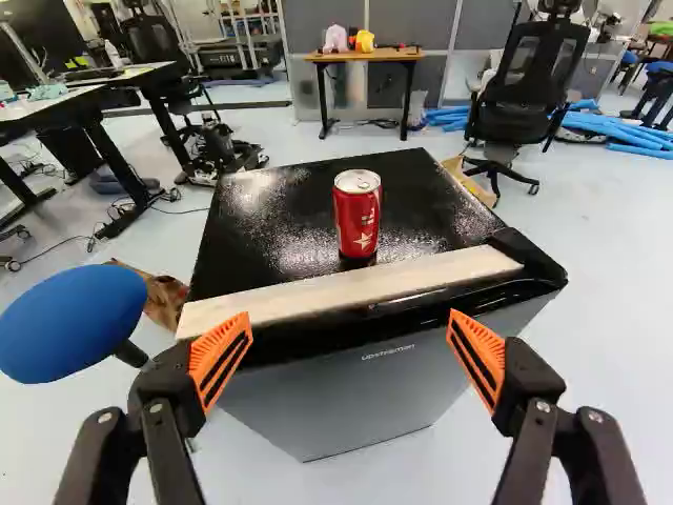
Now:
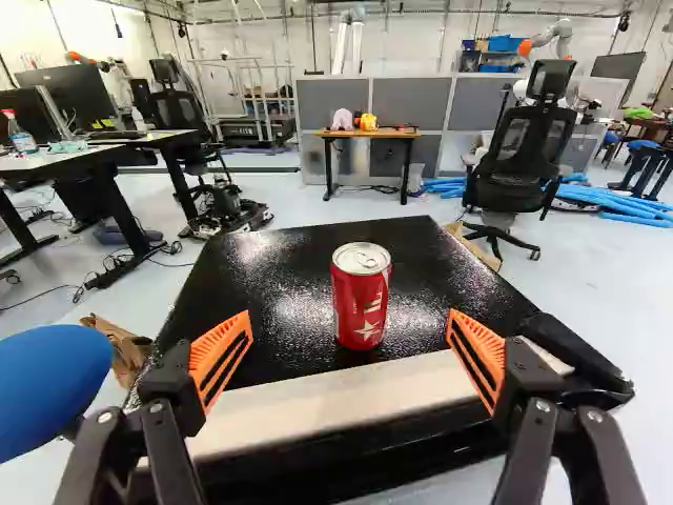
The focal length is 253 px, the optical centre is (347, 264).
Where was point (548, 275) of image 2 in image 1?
[544, 209]
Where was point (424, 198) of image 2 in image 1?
[425, 132]
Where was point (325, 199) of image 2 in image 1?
[321, 137]
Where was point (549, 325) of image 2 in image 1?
[511, 236]
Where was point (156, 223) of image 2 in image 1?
[150, 170]
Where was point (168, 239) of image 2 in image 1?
[165, 186]
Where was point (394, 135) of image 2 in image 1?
[394, 57]
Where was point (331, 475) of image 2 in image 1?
[340, 333]
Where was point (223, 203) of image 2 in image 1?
[215, 145]
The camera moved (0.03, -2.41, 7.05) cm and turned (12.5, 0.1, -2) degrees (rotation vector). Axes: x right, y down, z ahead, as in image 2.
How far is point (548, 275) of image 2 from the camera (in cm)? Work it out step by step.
Same point in image 1: (544, 209)
Lens distortion: small
Without the rotation = (544, 209) rotated by (-12.5, -0.1, 2) degrees = (540, 272)
Parallax in x = 540 − 548 = -8 px, too small to triangulate
Depth by eye ≈ 171.8 cm
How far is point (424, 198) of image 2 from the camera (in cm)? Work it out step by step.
Same point in image 1: (425, 132)
Lens distortion: small
Without the rotation = (425, 132) rotated by (-12.5, -0.1, 2) degrees = (422, 198)
Parallax in x = 422 − 424 = -2 px, too small to triangulate
Depth by eye ≈ 292.6 cm
